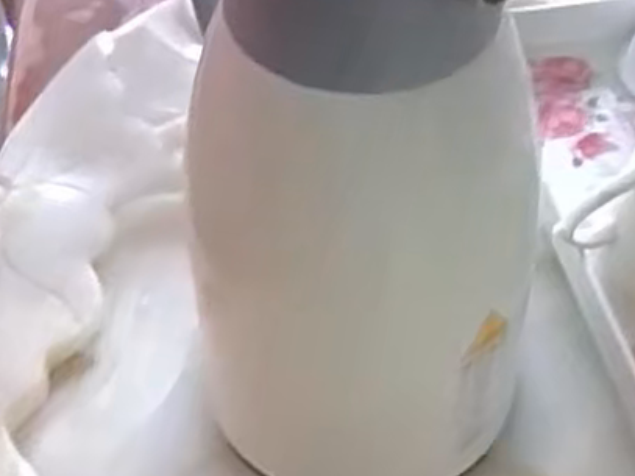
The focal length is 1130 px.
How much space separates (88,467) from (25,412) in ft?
0.129

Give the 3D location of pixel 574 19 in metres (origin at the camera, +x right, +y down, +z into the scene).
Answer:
(0.154, -0.130, 0.665)

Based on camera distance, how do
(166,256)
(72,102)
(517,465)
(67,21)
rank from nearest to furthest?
1. (517,465)
2. (166,256)
3. (72,102)
4. (67,21)

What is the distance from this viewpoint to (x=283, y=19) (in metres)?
0.351

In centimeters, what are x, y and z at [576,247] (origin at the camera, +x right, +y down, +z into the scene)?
(12.1, 0.4, 52.2)

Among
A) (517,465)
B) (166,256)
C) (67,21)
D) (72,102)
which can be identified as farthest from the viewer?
(67,21)

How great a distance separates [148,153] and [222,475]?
19.5 cm

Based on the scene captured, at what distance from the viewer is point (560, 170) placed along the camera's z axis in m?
0.603

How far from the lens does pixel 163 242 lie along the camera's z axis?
575 mm

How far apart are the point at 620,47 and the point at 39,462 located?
0.400m

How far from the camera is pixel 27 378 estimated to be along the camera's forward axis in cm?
52.3

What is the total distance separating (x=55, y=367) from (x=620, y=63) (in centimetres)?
36.3

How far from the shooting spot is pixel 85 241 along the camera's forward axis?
57.7 centimetres

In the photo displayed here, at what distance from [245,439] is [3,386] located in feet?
0.374

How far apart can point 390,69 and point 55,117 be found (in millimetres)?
329

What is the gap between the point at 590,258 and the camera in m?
0.529

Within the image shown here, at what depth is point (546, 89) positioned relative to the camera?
647 mm

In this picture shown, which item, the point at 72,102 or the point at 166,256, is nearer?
the point at 166,256

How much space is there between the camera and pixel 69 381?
1.778ft

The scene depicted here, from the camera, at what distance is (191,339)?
1.765 feet

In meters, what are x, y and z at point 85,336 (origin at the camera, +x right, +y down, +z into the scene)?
(-0.109, 0.046, 0.542)

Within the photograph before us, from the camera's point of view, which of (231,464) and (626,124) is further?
(626,124)

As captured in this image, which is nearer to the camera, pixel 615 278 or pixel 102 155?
pixel 615 278
